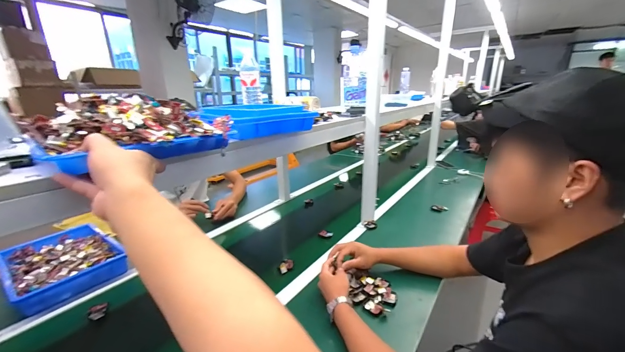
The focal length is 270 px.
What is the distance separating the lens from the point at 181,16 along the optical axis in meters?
2.19

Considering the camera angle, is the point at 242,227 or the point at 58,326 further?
the point at 242,227

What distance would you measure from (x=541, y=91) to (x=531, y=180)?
0.13 meters

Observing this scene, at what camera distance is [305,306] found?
2.143 ft

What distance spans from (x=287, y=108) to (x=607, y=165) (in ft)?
1.72

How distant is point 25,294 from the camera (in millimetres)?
666

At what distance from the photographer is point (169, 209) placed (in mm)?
260

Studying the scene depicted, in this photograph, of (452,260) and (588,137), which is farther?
(452,260)

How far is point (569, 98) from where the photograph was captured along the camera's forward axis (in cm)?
36.4

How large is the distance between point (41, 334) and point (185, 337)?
28.73 inches

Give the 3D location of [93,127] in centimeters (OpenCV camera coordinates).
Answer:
(-30.5, -6.8, 38.1)

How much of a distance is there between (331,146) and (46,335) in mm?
2040

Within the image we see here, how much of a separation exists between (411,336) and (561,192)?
1.320 ft

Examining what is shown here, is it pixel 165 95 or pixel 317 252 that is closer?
pixel 317 252

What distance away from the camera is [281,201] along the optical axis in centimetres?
123.5

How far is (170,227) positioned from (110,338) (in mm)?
602

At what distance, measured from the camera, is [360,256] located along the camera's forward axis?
2.421 feet

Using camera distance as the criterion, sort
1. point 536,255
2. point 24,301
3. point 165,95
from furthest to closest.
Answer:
point 165,95
point 24,301
point 536,255

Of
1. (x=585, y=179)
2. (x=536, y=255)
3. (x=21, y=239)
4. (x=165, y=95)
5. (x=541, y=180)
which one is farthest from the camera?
(x=165, y=95)

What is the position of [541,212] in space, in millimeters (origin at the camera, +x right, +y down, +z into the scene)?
(342, 54, 408)

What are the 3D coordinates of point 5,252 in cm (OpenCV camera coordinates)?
(-94.2, 23.5, 83.9)

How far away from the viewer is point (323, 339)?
580 mm

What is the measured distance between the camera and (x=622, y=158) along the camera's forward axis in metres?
0.36
